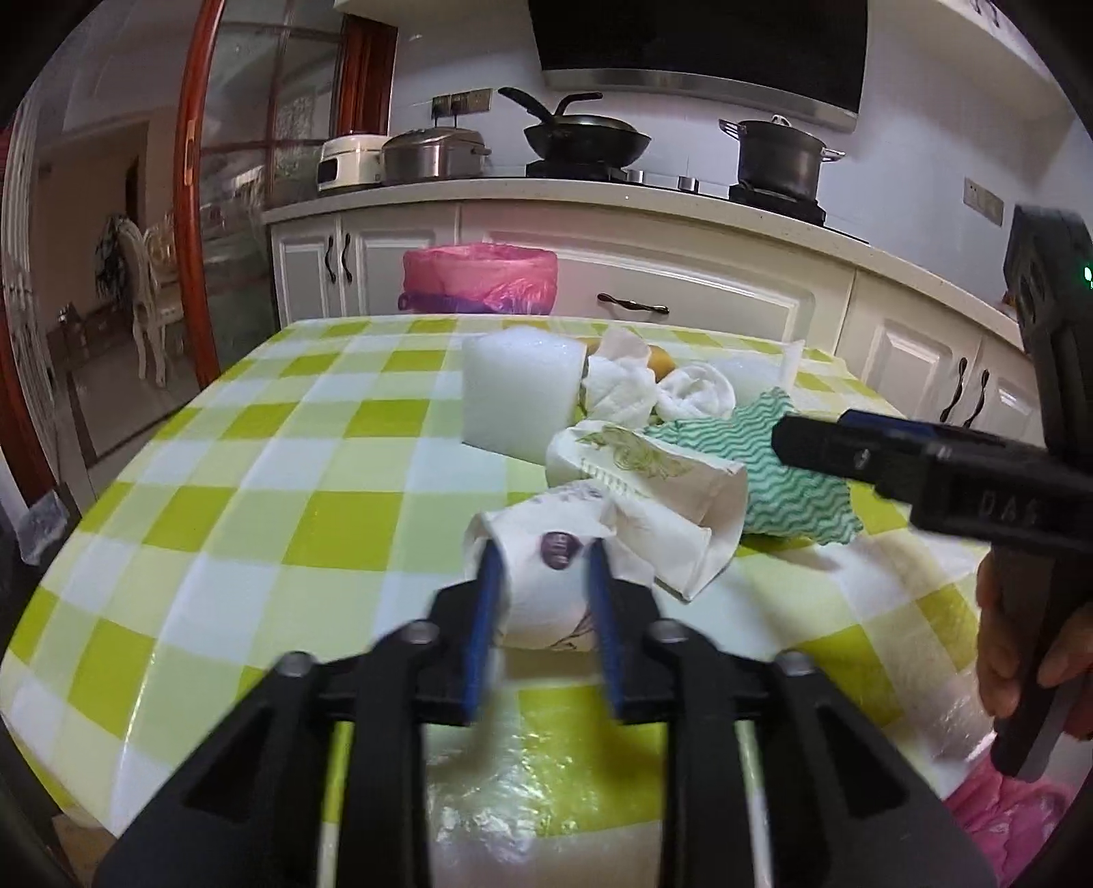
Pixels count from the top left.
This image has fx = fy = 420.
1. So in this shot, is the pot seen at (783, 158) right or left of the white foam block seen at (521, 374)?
right
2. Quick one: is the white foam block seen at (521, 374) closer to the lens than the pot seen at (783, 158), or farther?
closer
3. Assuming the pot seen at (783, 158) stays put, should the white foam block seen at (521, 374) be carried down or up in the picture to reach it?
up
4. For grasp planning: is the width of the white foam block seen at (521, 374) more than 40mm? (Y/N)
Y
